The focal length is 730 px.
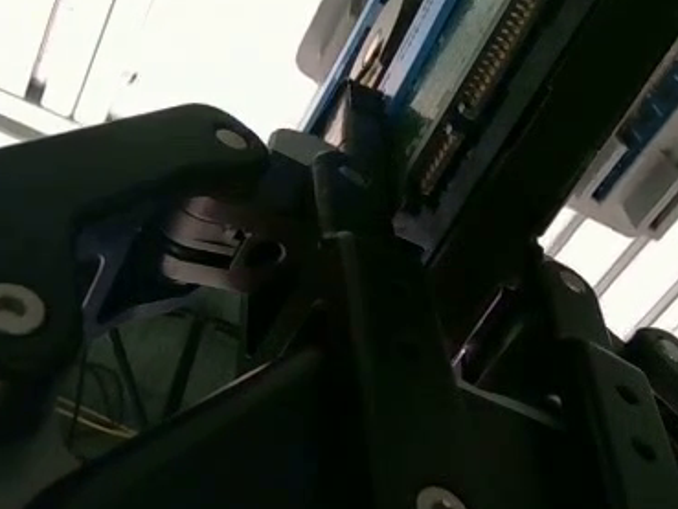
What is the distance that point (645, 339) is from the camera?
0.392 feet

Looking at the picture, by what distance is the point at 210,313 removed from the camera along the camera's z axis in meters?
1.500

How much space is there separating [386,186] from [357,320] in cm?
4.5

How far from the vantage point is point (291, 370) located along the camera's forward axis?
0.275 ft

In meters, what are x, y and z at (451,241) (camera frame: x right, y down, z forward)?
(0.018, -0.002, 0.119)

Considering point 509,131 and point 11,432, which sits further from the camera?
point 509,131

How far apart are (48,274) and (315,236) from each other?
0.156 ft

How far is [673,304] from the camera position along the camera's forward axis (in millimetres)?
420

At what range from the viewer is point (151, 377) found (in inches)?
62.82

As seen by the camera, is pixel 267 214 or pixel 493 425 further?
pixel 267 214

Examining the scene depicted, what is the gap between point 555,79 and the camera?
0.105m

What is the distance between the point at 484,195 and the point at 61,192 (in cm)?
6.3

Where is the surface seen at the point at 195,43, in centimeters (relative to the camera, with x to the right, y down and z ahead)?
(-6.9, -10.2, 34.7)

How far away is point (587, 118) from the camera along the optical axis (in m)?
0.108

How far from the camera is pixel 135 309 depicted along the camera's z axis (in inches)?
4.18

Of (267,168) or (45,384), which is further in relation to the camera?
(267,168)

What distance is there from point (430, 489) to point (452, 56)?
84mm

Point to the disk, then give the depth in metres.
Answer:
(524, 45), 0.108 metres
